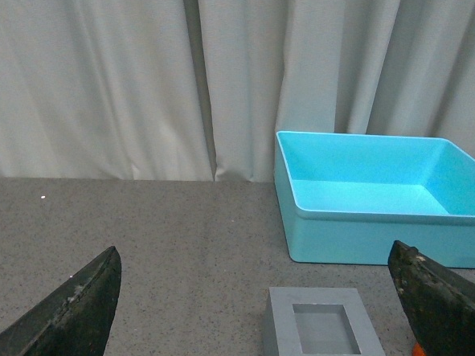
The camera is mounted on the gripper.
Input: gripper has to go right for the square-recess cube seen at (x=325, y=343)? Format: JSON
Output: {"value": true}
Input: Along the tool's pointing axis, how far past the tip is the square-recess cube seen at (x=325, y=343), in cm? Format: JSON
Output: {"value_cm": 10.3}
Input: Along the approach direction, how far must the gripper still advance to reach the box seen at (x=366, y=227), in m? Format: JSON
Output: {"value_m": 0.253}
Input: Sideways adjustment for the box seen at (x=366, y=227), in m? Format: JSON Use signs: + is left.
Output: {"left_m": -0.175}
